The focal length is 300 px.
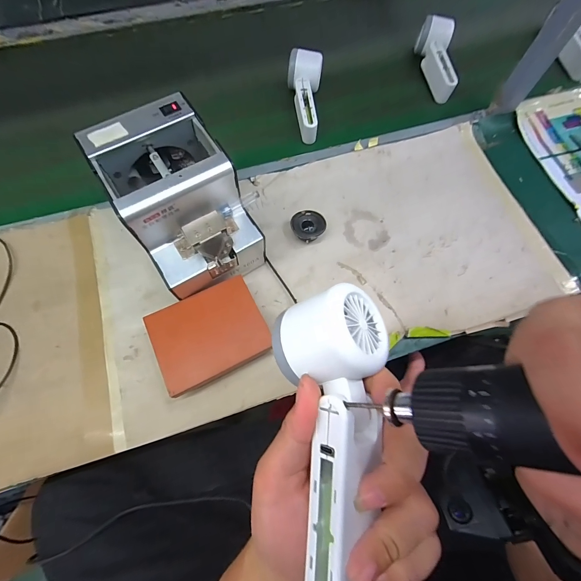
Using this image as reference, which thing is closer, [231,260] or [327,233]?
[231,260]

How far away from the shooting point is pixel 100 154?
0.32m

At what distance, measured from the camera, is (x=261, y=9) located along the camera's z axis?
67.2 centimetres

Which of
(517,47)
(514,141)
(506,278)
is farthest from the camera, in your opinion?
(514,141)

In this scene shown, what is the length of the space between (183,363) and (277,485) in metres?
0.22

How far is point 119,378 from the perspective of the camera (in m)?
0.38

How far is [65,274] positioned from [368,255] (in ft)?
1.41

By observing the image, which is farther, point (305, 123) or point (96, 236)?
point (305, 123)

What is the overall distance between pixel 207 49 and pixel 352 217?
0.56 m

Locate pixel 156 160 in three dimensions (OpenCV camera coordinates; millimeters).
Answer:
(-144, -140, 330)

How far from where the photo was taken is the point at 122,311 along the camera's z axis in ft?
1.35

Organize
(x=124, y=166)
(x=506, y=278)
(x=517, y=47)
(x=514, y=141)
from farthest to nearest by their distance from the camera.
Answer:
(x=514, y=141) → (x=517, y=47) → (x=506, y=278) → (x=124, y=166)

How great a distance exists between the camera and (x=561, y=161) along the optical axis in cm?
52.4

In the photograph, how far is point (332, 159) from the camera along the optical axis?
1.629 feet

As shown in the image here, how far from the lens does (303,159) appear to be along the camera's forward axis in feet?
1.64

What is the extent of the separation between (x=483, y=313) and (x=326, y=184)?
297mm

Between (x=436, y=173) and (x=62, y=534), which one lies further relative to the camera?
(x=436, y=173)

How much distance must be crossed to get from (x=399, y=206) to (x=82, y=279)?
0.48 metres

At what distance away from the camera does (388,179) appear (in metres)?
0.50

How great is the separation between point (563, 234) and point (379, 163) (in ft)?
1.00

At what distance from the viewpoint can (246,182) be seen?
0.48 metres

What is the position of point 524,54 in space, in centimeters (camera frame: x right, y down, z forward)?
(36.8, -37.1, 47.8)

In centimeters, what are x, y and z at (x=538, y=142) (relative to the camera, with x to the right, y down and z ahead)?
(43.8, -26.1, 53.6)
